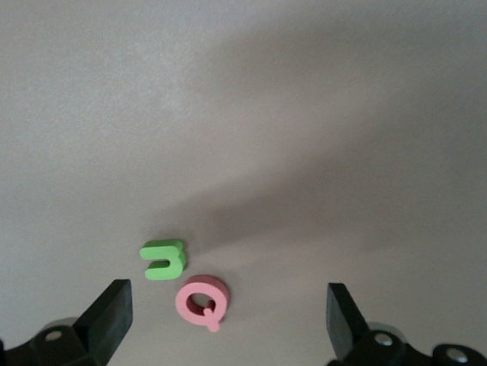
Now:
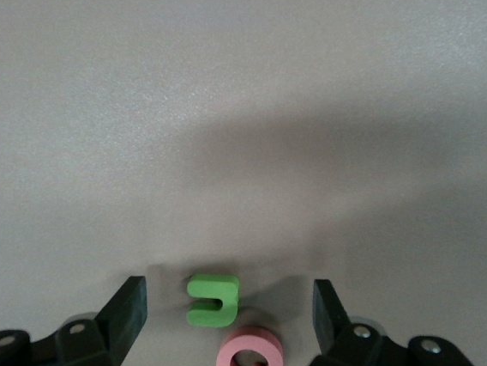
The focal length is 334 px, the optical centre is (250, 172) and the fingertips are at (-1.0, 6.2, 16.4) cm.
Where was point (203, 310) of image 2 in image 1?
[155, 268]
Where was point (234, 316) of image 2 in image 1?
[181, 270]
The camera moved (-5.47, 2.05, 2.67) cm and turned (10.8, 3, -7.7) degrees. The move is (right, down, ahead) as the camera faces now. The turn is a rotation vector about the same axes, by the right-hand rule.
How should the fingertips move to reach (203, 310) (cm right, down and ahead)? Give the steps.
Same point in image 1: (155, 268)
Lens distortion: small
Without the rotation = (155, 268) rotated by (-10.8, -3, 7.7) degrees = (110, 327)
Shift in x = 110 - 203 = -93 px
Pixels from centre = 110 - 250 = -140 px
Depth = (focal length * move right - pixels from centre * move ahead) / shift = (334 * (-5.47) - (-140) * 2.67) / (-93) = (-1826.98 - (-373.8)) / (-93) = -1453.18 / (-93) = 15.6 cm
Right of the camera = (x - centre x) * depth / focal length = (203 - 250) * 15.6 / 334 = -2.2 cm
Down from the camera = (y - centre y) * depth / focal length = (310 - 172) * 15.6 / 334 = 6.4 cm
Offset = (right, down, depth) - fingertips = (-2.2, 6.4, 15.6) - (-1.0, 6.2, 16.4) = (-1.2, 0.2, -0.8) cm
Is that point where the fingertips would close? yes
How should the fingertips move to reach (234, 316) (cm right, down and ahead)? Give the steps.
Same point in image 1: (181, 270)
Lens distortion: small
Without the rotation = (181, 270) rotated by (-10.8, -3, 7.7) degrees = (138, 332)
Shift in x = 138 - 234 = -96 px
Pixels from centre = 138 - 250 = -112 px
Depth = (focal length * move right - pixels from centre * move ahead) / shift = (334 * (-5.47) - (-112) * 2.67) / (-96) = (-1826.98 - (-299.04)) / (-96) = -1527.94 / (-96) = 15.9 cm
Right of the camera = (x - centre x) * depth / focal length = (234 - 250) * 15.9 / 334 = -0.8 cm
Down from the camera = (y - centre y) * depth / focal length = (316 - 172) * 15.9 / 334 = 6.9 cm
Offset = (right, down, depth) - fingertips = (-0.8, 6.9, 15.9) - (-1.0, 6.2, 16.4) = (0.2, 0.7, -0.5) cm
Is that point where the fingertips would close? yes
